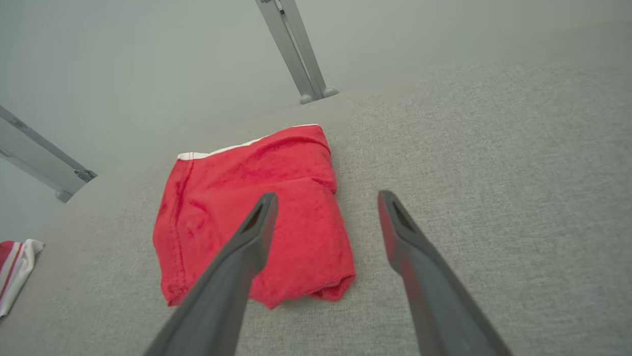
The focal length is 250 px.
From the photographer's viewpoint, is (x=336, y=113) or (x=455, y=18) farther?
(x=455, y=18)

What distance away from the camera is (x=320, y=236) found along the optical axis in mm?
176

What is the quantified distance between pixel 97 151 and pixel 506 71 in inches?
48.14

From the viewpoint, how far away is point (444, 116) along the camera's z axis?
257 millimetres

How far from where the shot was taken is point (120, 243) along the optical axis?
312 millimetres

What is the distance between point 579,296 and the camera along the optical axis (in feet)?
0.43

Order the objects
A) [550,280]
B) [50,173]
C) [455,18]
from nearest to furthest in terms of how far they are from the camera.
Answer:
[550,280]
[455,18]
[50,173]

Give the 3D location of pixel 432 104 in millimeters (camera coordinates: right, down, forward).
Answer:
(130, -82, 277)

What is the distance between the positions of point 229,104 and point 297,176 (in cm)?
59.8

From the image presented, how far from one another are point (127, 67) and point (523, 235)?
88.3 cm

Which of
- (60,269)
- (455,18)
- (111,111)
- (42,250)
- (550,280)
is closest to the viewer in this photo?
(550,280)

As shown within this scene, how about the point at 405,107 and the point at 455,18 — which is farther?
the point at 455,18

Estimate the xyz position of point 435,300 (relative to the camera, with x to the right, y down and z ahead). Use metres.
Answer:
(0.030, 0.031, 0.062)

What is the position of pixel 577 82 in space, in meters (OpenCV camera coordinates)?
(0.254, -0.093, 0.228)

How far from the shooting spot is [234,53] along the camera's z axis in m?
0.62

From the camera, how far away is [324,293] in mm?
171

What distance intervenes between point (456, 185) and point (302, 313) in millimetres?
154

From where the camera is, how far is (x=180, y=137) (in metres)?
0.84

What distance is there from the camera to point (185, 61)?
25.19 inches

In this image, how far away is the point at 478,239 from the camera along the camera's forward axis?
0.17m

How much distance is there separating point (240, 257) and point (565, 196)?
0.712 ft

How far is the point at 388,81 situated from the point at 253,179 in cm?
24.1

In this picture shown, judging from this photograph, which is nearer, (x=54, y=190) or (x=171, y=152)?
(x=171, y=152)
